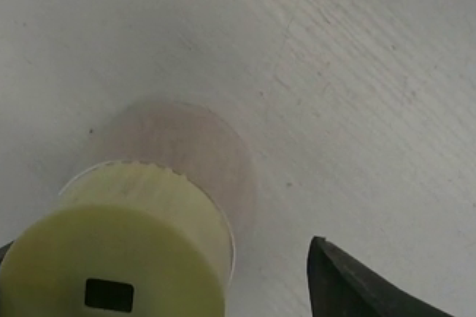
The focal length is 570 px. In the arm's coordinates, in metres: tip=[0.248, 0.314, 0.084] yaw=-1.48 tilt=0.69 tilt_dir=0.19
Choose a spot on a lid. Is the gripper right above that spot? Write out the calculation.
Lid: pixel (113, 306)
Going straight down, the gripper lands at: (173, 253)
Gap right in the picture ≈ -0.007 m
Gap up in the picture ≈ 0.002 m
Picture right, in the arm's axes = (cos(yaw), sin(yaw)) = (cos(-1.48), sin(-1.48)) = (0.091, -0.996)
Picture up, in the arm's axes = (-sin(yaw), cos(yaw)) = (0.996, 0.091)
Move = gap right × picture right + gap up × picture up = -0.007 × (0.091, -0.996) + 0.002 × (0.996, 0.091) = (0.001, 0.007) m
Target = tip + move = (0.248, 0.314) + (0.001, 0.007) = (0.249, 0.321) m
Distance to move = √(0.001² + 0.007²) = 0.007 m
Lined up (within 0.02 m)? 0.007 < 0.02, so yes
